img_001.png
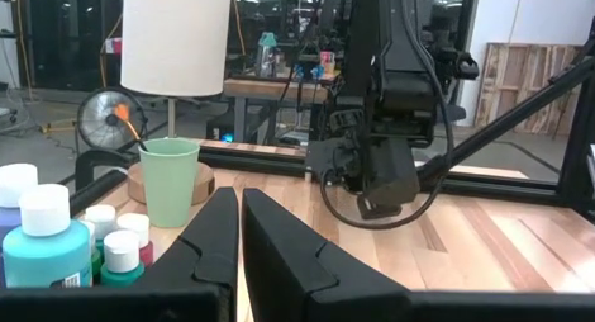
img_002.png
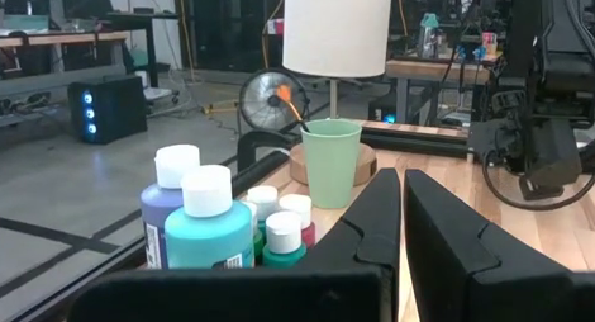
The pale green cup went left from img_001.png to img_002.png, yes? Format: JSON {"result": "no"}
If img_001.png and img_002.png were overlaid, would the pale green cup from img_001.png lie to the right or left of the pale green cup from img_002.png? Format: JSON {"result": "left"}
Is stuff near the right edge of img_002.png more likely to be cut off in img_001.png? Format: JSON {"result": "no"}
